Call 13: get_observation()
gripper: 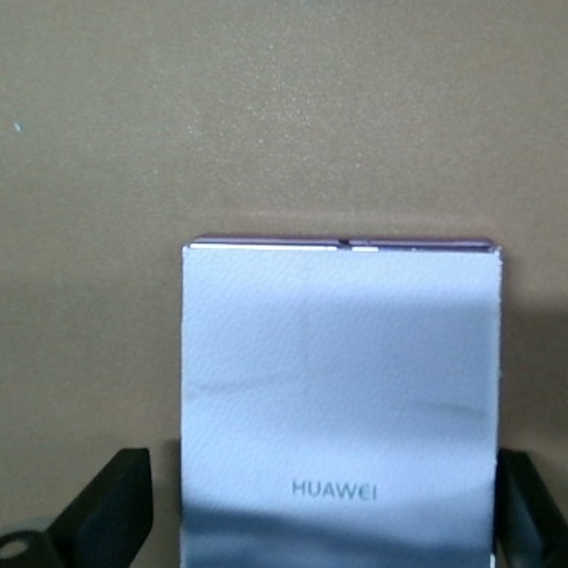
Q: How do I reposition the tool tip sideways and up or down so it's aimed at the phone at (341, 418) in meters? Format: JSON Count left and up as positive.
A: {"left_m": -0.004, "up_m": 0.026}
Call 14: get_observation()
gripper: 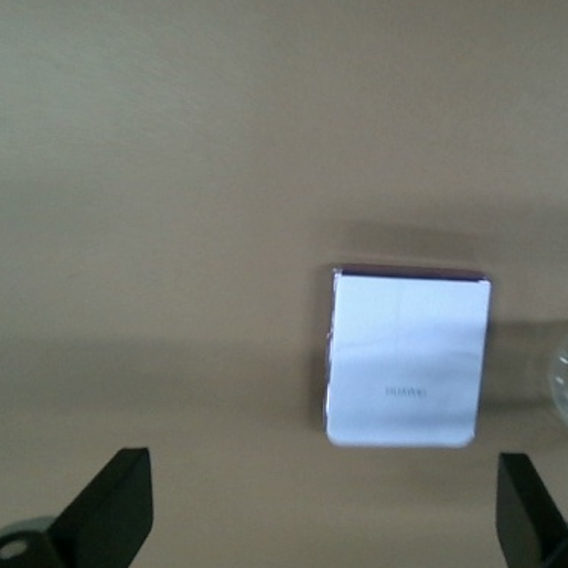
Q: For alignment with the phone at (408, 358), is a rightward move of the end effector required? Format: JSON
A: {"result": true}
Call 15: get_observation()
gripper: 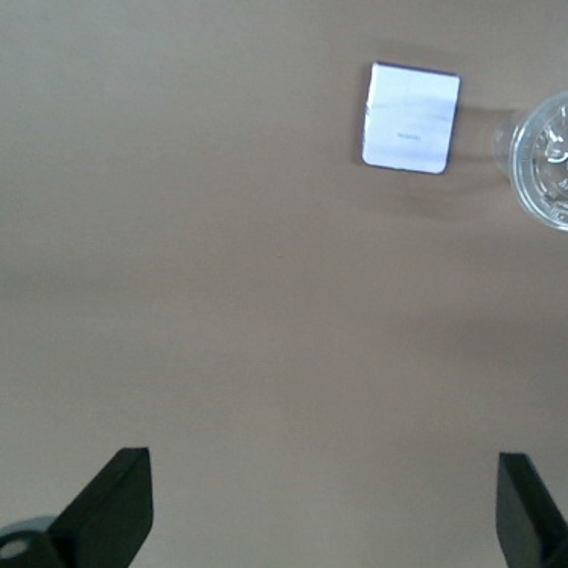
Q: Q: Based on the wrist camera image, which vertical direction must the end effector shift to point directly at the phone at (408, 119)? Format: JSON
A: {"result": "up"}
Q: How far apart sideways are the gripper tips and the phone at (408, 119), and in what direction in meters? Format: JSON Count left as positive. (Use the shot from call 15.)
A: {"left_m": -0.048}
